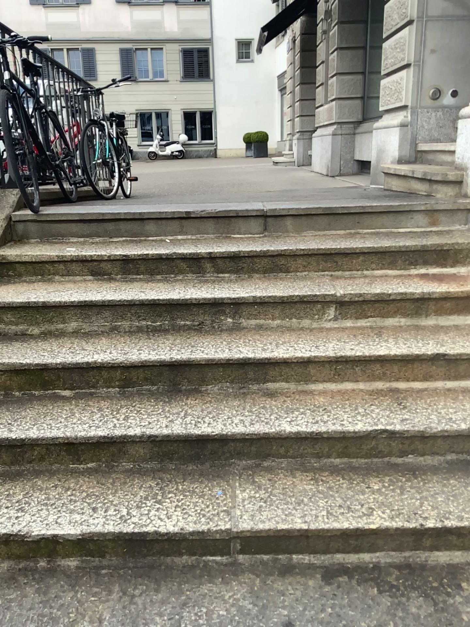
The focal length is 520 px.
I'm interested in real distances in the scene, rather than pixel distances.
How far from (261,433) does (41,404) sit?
97cm

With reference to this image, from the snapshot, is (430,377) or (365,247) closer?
(430,377)

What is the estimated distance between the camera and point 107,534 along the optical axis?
1.80 m

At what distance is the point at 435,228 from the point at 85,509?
2.34 meters

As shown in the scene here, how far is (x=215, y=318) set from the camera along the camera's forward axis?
2625mm

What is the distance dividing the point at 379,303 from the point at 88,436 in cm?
155

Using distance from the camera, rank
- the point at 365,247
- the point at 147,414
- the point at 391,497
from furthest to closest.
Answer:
the point at 365,247
the point at 147,414
the point at 391,497

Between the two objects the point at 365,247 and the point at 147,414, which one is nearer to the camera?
the point at 147,414

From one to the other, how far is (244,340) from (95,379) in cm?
71

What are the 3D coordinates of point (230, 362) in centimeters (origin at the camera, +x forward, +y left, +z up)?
(238, 2, -26)

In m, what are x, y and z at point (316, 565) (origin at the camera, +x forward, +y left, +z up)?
(1.79, -0.28, -0.89)

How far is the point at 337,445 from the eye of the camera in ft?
6.90

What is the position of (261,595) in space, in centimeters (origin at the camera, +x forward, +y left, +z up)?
(169, -9, -94)

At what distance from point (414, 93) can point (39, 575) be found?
168 inches

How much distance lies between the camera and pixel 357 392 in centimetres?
225

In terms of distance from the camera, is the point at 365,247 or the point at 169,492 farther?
the point at 365,247

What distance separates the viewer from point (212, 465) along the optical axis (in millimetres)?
2045

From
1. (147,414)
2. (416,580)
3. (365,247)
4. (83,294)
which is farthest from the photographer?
(365,247)

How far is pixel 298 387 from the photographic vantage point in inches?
90.1

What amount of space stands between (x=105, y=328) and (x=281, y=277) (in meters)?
0.97

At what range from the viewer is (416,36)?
13.9 feet

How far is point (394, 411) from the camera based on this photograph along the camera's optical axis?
212 centimetres

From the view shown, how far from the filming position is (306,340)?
241cm
